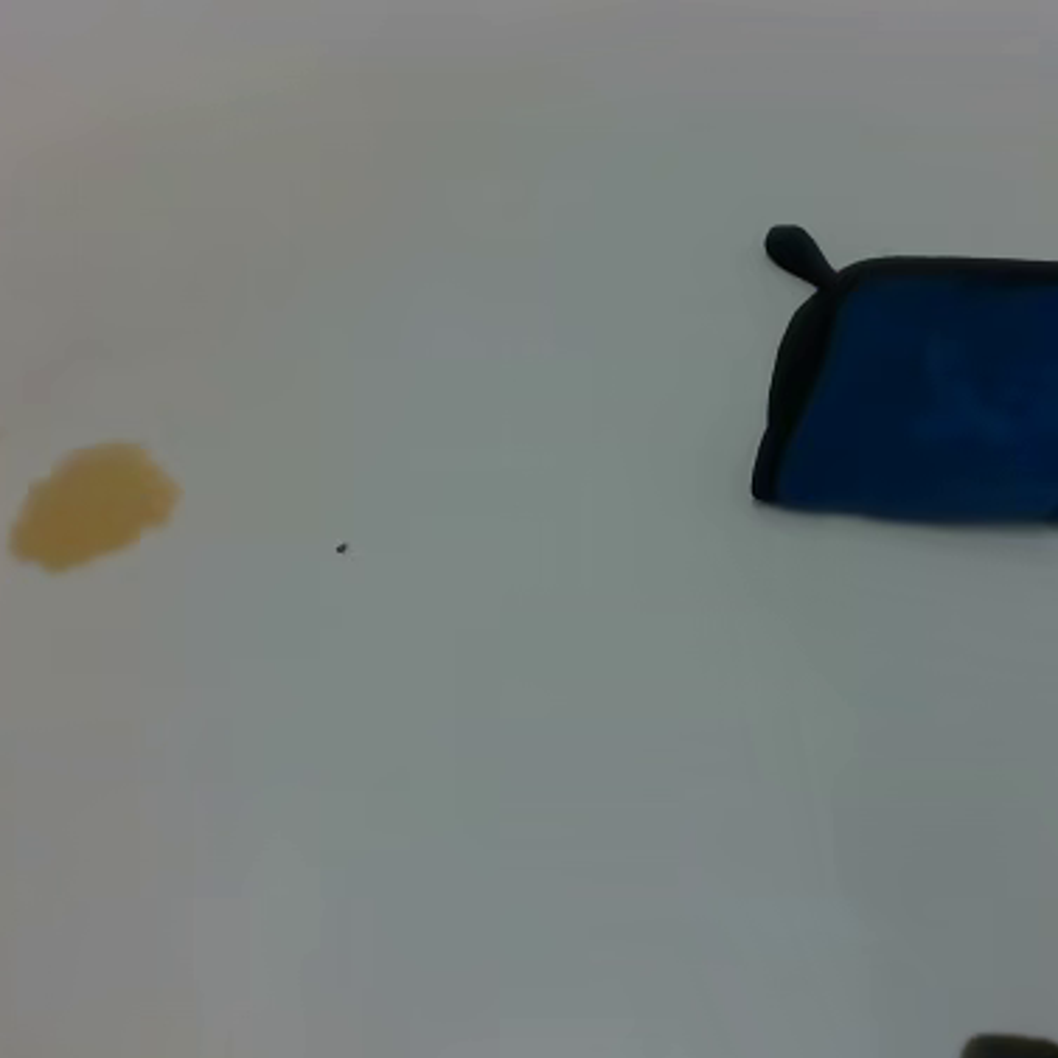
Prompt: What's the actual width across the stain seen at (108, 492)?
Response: I'd estimate 0.055 m.

